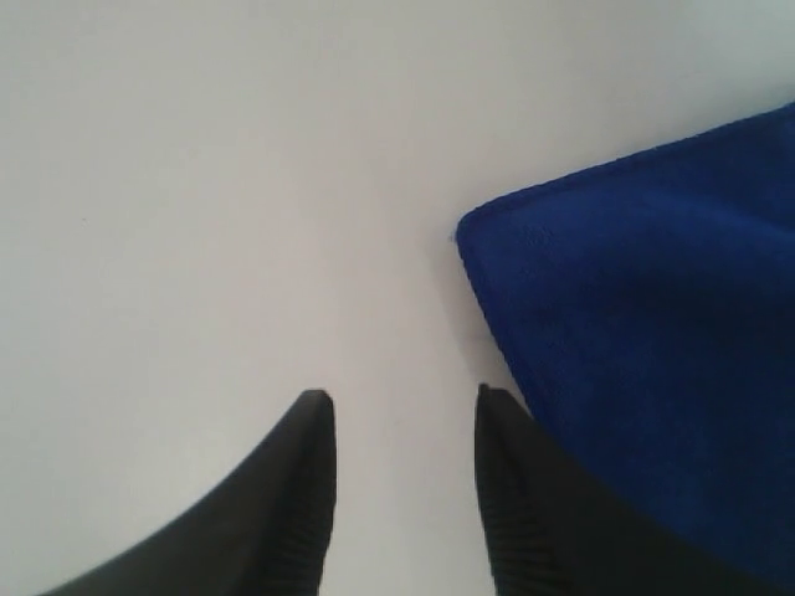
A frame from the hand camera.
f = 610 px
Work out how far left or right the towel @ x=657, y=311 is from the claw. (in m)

right 0.082 m

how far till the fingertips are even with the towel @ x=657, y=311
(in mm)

about 78 mm

